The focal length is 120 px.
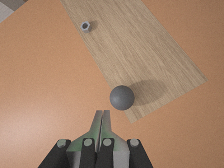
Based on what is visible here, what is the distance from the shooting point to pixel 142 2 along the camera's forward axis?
364 mm

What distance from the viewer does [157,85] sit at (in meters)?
0.32

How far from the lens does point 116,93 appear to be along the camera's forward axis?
0.921 ft

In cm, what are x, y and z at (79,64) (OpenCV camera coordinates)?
(-11.3, -6.6, 39.5)

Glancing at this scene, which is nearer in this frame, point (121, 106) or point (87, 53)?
point (121, 106)

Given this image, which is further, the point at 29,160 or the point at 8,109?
the point at 8,109

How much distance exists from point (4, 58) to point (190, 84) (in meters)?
0.70

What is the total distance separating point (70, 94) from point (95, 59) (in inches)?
5.65

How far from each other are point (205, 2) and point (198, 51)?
0.464 ft

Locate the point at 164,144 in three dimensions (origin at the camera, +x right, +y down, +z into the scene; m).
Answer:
(0.136, 0.157, 0.297)

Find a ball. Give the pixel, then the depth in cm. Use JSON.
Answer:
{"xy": [122, 97], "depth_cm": 27.5}

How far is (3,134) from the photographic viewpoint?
441 mm

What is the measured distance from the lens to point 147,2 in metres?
0.36

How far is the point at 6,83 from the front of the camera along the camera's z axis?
18.60 inches

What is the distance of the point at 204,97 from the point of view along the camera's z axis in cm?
28.8

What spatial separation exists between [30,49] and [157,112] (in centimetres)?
52.1

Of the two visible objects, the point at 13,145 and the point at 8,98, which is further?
the point at 8,98

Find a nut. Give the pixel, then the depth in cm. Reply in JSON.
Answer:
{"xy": [84, 25], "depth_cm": 40.2}

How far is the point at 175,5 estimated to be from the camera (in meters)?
0.34
